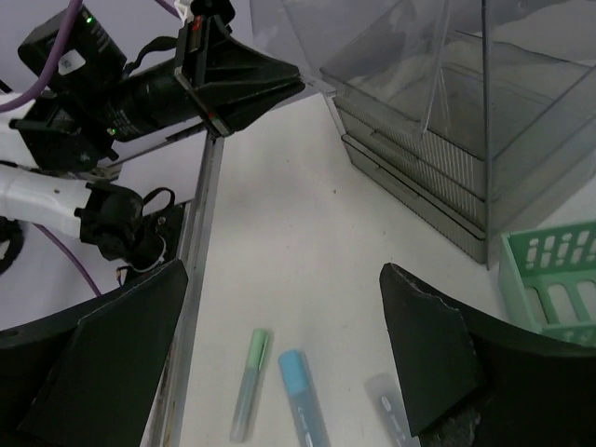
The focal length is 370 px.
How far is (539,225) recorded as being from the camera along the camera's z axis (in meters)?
0.383

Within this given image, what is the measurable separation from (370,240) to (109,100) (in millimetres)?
321

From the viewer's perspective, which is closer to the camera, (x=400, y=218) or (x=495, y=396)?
(x=495, y=396)

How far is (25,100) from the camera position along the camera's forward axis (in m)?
0.324

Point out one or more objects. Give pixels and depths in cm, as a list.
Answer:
- blue marker (303, 391): 36.9 cm
- green marker (250, 382): 39.5 cm

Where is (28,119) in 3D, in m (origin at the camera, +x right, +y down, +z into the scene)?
(-0.264, -0.107, 0.353)

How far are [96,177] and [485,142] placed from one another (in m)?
0.802

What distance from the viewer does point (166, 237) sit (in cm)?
59.7

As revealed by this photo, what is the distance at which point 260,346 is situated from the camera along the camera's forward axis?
0.414m

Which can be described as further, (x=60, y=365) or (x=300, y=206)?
(x=300, y=206)

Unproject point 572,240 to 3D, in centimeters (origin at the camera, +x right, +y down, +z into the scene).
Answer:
(22.7, 1.0, 29.9)

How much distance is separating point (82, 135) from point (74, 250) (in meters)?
0.450

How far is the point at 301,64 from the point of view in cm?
37.3

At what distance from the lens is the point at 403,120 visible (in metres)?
0.315

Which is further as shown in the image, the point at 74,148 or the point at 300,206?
the point at 300,206

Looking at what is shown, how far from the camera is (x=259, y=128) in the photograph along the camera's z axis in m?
0.690

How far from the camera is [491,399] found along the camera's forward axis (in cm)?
6.6

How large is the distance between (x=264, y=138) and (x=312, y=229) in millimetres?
246
